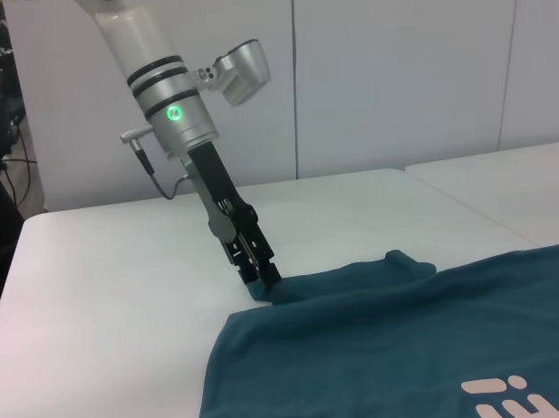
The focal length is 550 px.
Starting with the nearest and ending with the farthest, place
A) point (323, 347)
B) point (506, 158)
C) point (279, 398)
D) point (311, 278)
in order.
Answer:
point (279, 398), point (323, 347), point (311, 278), point (506, 158)

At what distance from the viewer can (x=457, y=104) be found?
96.0cm

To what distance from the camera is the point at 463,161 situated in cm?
95.7

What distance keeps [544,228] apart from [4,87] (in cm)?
144.4

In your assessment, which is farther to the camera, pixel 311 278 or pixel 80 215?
pixel 80 215

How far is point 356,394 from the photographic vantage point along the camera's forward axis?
418 millimetres

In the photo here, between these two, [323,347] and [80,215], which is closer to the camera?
[323,347]

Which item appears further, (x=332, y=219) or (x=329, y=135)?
(x=329, y=135)

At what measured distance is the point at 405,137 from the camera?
95.8cm

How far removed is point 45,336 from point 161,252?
183 millimetres

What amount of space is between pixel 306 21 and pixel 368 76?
137 millimetres

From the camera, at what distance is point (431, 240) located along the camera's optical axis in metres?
0.673

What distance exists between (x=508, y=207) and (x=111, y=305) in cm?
53.2

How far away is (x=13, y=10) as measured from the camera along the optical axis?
2.437 feet

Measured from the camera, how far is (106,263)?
0.649m

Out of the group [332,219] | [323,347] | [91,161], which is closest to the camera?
[323,347]

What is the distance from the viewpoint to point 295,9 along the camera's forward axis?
0.837m

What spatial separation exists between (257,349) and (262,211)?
1.093 feet

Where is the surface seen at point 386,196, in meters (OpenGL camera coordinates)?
(0.160, 0.018, -0.818)

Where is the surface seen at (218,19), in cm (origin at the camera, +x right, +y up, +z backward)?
(-8.9, 27.9, -81.5)

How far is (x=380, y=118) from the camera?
0.934 meters

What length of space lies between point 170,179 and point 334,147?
0.278 m

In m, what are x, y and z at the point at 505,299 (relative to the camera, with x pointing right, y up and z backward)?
(0.219, -0.088, -0.534)
